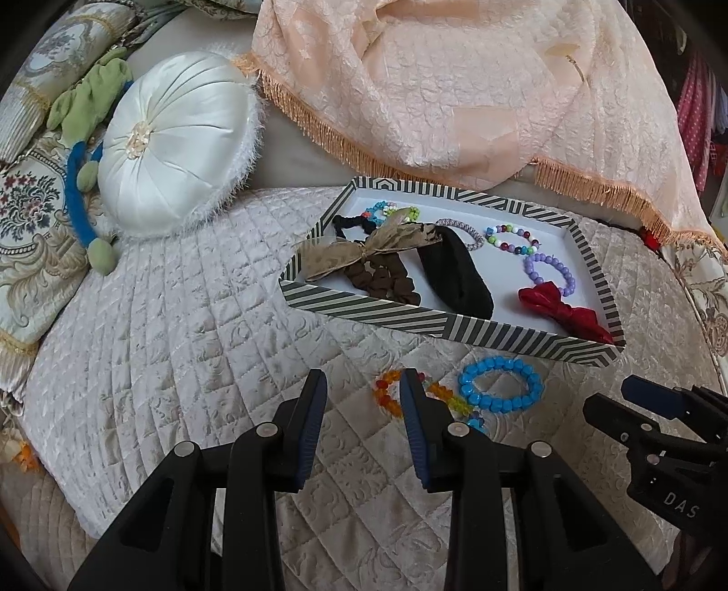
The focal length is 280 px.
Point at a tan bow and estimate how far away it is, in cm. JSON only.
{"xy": [322, 257], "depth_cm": 24.5}
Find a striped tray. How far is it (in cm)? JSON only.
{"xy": [307, 296], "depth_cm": 23.9}
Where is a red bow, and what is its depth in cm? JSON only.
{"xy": [542, 298], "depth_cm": 22.3}
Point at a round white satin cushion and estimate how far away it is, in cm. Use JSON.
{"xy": [180, 138], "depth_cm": 29.8}
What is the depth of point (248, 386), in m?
0.21
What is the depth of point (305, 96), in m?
0.36
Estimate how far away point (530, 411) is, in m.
0.18
